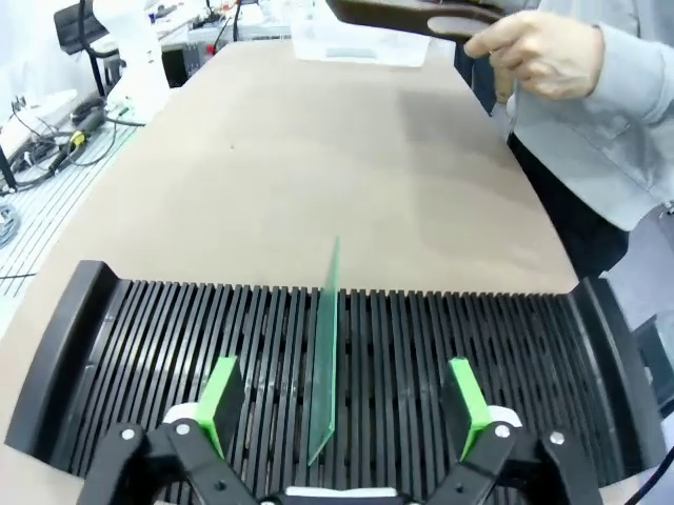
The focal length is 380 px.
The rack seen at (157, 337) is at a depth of 27 centimetres.
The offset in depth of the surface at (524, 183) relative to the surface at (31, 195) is -21 centimetres.
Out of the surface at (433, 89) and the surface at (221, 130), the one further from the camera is the surface at (433, 89).
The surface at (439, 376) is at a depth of 25 centimetres.
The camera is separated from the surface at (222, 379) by 12 centimetres.
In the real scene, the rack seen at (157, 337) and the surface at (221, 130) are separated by 37 centimetres, point to point.
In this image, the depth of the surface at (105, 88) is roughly 278 centimetres.
